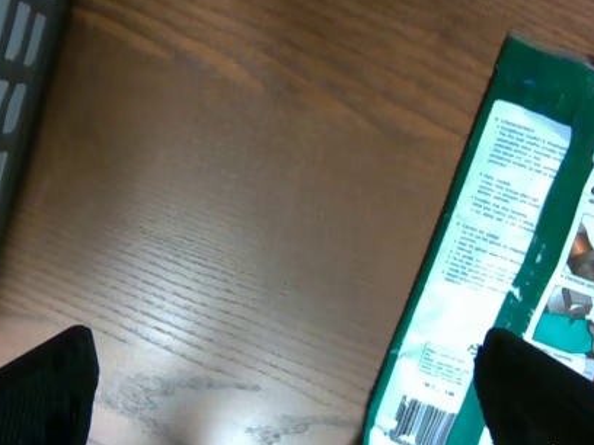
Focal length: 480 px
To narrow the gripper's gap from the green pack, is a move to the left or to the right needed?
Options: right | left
right
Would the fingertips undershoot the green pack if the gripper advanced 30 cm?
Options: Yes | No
No
